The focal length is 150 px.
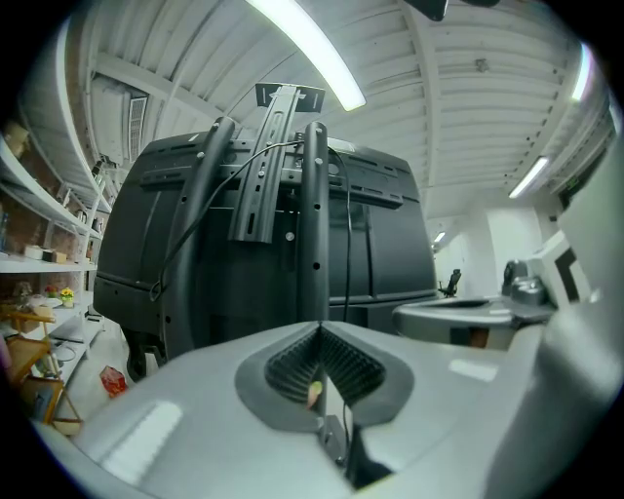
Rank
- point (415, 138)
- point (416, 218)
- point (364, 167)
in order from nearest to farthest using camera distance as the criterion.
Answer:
1. point (364, 167)
2. point (416, 218)
3. point (415, 138)

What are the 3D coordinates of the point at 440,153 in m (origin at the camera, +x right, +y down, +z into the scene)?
(1.666, -1.296, 1.406)

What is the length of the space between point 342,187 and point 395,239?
231 millimetres

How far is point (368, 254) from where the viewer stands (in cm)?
36.9

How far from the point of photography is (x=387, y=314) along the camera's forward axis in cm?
30.4

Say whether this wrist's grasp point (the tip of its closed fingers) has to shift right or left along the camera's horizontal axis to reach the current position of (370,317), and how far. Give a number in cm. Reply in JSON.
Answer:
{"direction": "right", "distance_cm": 11.1}

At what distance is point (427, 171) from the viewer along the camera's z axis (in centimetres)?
184.8

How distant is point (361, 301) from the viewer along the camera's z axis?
1.089 ft

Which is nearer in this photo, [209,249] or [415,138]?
[209,249]

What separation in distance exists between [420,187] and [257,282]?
3067mm

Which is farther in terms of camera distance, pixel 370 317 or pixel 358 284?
pixel 358 284

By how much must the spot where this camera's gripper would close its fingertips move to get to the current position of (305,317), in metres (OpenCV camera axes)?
(-0.021, 0.038, 0.080)

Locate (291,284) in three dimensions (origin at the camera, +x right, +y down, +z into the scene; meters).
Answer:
(-0.048, 0.066, 0.281)

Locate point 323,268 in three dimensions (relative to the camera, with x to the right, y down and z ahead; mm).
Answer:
(11, 26, 205)

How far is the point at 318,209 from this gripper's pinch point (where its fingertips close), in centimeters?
16.3

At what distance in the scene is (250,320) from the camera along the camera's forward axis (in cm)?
25.1

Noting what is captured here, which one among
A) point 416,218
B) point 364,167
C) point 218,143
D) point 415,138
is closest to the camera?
point 218,143

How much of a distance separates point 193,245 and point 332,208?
0.32 m

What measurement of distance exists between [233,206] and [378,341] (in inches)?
13.64

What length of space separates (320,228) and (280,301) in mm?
160

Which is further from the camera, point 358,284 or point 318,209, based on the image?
point 358,284

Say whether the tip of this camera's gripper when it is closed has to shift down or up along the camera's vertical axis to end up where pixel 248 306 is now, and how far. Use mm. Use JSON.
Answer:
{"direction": "down", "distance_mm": 54}

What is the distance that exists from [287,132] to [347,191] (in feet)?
0.69

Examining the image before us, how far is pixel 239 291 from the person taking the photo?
261 millimetres

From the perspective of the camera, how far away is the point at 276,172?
26.9 centimetres

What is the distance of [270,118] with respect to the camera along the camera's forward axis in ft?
0.98

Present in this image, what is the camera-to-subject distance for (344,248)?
14.11 inches
